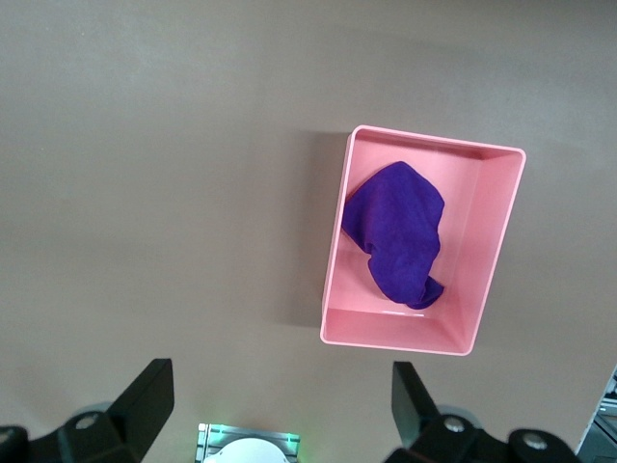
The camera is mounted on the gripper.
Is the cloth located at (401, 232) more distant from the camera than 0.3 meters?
Yes.
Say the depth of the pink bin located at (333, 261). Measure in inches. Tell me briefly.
The distance from the camera to the pink bin located at (333, 261) is 21.3 inches.
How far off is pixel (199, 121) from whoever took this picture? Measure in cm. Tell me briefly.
Seen from the camera, pixel (199, 121) lies at a depth of 56.3 centimeters.
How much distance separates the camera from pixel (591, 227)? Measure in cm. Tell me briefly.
Looking through the camera, pixel (591, 227) is about 63.8 centimeters away.
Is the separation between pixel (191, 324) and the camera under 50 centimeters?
No.
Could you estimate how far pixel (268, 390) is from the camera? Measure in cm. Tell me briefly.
Pixel (268, 390) lies at roughly 70.0 centimeters from the camera.
